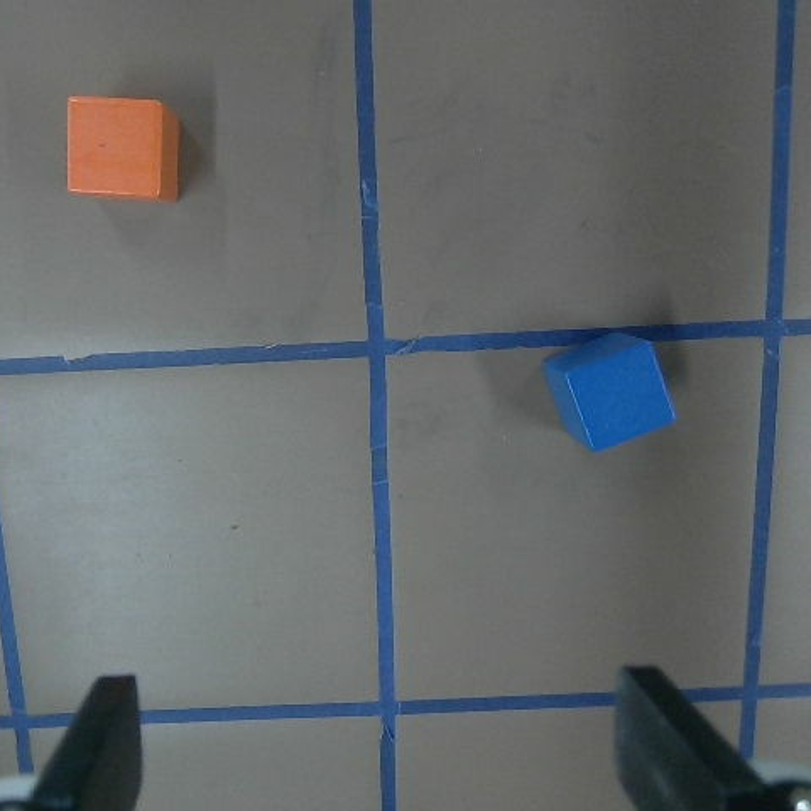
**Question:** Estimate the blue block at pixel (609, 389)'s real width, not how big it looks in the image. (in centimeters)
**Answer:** 6.0 cm or so.

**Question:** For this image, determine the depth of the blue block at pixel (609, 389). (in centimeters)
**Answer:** Roughly 42.3 cm.

